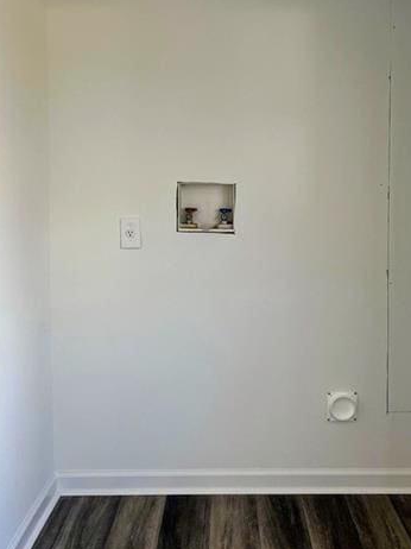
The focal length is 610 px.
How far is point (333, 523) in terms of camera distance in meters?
2.53

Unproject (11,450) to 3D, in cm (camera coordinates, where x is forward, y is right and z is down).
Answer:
(226, -68, 62)

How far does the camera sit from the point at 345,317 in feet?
8.79

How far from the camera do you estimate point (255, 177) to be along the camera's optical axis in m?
2.62

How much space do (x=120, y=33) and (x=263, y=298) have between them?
1.27 meters

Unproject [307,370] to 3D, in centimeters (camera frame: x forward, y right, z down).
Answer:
(272, 45, 42)

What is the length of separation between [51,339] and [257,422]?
3.18 feet

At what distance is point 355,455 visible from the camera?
2.77 meters

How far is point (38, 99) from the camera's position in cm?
250

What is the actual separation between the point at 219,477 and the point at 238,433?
214 millimetres

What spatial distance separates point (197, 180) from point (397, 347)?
1.15m

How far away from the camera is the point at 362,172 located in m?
2.60

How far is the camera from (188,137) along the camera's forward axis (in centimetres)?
261

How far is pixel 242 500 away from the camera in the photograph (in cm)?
273

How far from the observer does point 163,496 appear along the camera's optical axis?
2787mm

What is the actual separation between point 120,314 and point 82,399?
42 cm

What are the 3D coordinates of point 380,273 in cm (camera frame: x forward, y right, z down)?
(265, 77, 0)

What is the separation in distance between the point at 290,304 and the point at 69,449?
45.9 inches
